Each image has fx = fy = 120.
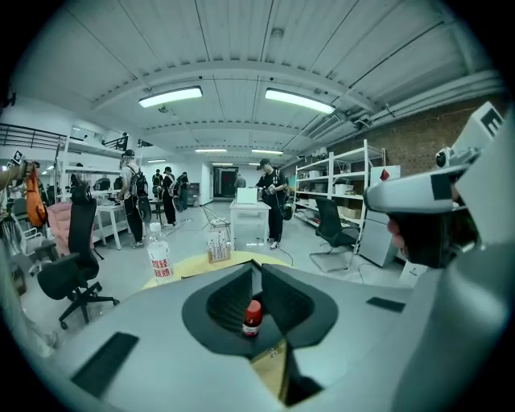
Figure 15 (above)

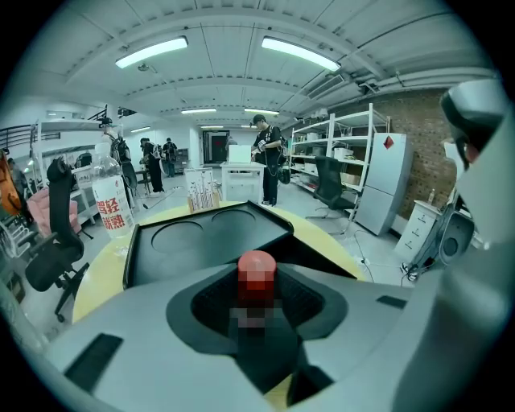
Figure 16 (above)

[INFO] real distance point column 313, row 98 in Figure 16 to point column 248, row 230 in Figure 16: 3.9 meters
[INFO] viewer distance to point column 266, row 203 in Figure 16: 2.3 meters
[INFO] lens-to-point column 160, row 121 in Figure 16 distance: 3.8 meters
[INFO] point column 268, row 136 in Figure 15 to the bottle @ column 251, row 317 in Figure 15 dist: 4.4 meters
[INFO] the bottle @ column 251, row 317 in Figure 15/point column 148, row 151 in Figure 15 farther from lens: point column 148, row 151 in Figure 15
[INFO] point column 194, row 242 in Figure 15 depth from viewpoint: 2.1 meters
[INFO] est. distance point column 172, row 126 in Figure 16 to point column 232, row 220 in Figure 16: 6.1 meters
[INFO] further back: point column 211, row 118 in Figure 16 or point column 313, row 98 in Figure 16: point column 211, row 118 in Figure 16
